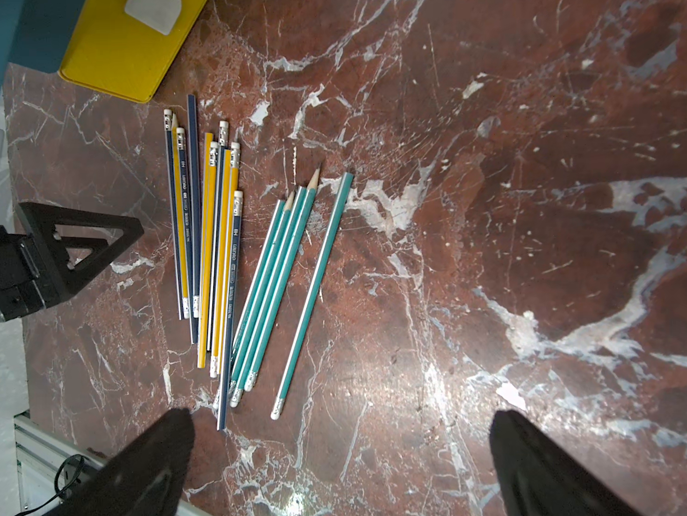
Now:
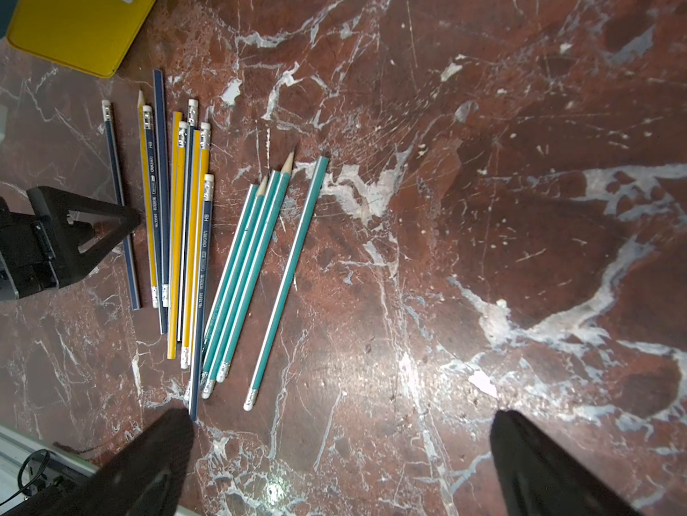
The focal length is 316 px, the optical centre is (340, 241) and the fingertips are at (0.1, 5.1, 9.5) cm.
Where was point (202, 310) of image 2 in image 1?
[231, 321]
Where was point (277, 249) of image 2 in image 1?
[303, 261]
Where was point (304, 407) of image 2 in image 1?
[330, 417]
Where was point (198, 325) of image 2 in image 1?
[227, 335]
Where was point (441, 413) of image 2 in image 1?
[469, 425]
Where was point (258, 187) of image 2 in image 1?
[285, 202]
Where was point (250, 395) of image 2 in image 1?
[277, 404]
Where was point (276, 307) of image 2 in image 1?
[302, 318]
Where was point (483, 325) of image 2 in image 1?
[510, 336]
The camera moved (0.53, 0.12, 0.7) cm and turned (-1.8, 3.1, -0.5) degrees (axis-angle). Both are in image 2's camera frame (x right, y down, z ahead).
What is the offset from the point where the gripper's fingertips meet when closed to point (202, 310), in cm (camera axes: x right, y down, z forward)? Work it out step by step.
Same point in image 1: (231, 321)
Lens distortion: small
Corrected for the turn = (231, 321) rotated by (1.8, -3.1, 0.5) degrees = (212, 311)
Disparity in x = 212 - 202 = 10 px
Pixels from centre = 212 - 340 = -128 px
Depth = (focal length × move right - pixels from centre × move ahead) / disparity = (316 × 0.53 - (-128) × 0.7) / 10 = (167.48 - (-89.6)) / 10 = 257.08 / 10 = 25.7 cm
Right of the camera ≈ -11.2 cm
Down from the camera ≈ 5.3 cm
Offset = (right, down, depth) - fingertips = (-11.2, 5.3, 25.7) - (0.1, 5.1, 9.5) = (-11.3, 0.2, 16.2) cm
Would closing now pinch that exact spot? no
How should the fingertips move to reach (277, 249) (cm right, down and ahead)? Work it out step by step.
Same point in image 1: (303, 261)
Lens distortion: small
Corrected for the turn = (303, 261) rotated by (1.8, -3.1, 0.5) degrees = (285, 251)
Disparity in x = 285 - 277 = 8 px, too small to triangulate
Estimated depth ≈ 23.0 cm
Right of the camera = (x - centre x) × depth / focal length = (277 - 340) × 23.0 / 316 = -4.6 cm
Down from the camera = (y - centre y) × depth / focal length = (249 - 241) × 23.0 / 316 = 0.6 cm
Offset = (right, down, depth) - fingertips = (-4.6, 0.6, 23.0) - (0.1, 5.1, 9.5) = (-4.7, -4.5, 13.5) cm
Would closing now pinch that exact spot? no
